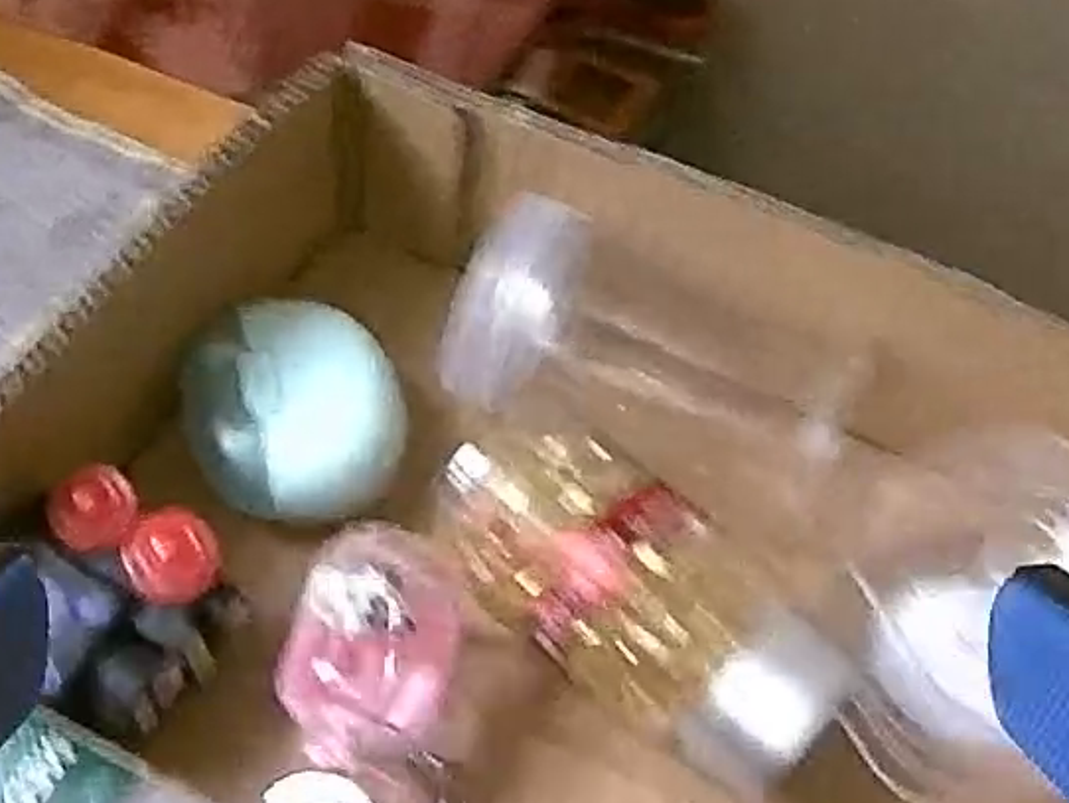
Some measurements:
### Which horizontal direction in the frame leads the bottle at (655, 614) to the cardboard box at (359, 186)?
left

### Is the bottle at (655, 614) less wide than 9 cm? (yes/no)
yes

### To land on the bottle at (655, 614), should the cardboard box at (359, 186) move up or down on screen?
down

